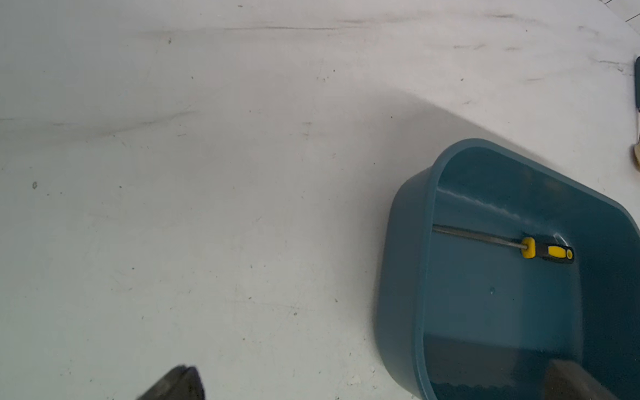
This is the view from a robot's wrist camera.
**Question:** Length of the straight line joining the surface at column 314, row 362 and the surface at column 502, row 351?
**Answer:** Roughly 16.2 cm.

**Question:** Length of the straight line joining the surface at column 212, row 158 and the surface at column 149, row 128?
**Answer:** Roughly 3.7 cm.

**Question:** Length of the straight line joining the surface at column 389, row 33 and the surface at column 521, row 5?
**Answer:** Roughly 21.2 cm.

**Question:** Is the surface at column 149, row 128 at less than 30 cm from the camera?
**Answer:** yes

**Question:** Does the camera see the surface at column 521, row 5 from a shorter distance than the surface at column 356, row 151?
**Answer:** no

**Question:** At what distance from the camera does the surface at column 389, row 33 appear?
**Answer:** Its depth is about 29.8 cm.

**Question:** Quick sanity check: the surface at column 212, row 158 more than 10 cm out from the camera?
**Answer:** yes

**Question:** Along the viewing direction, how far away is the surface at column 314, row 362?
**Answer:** I'd estimate 23.5 cm.

